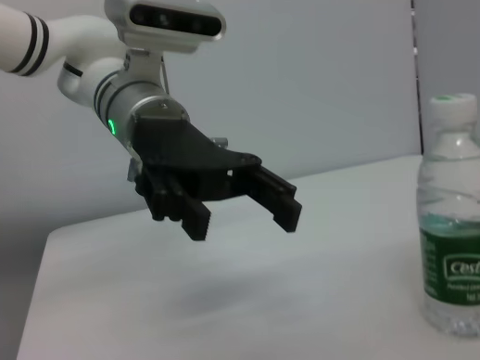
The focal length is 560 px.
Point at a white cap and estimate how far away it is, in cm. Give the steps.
Position in the image: (455, 109)
Edge pixels: (453, 95), (453, 126)
Span in the image = 126 - 95 = 31 px
Physical span ~ 2.2 cm
Depth = focal length * physical span / span in the image = 560 * 2.2 / 31 = 39.7 cm
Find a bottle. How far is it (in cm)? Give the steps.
Position in the image: (459, 184)
Edge pixels: (455, 95), (465, 336)
Span in the image = sqrt((465 - 455)**2 + (336 - 95)**2) = 241 px
Physical span ~ 17.2 cm
Depth = focal length * physical span / span in the image = 560 * 17.2 / 241 = 40.0 cm
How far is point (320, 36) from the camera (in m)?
0.856
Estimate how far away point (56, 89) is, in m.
0.771
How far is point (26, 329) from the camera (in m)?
0.515
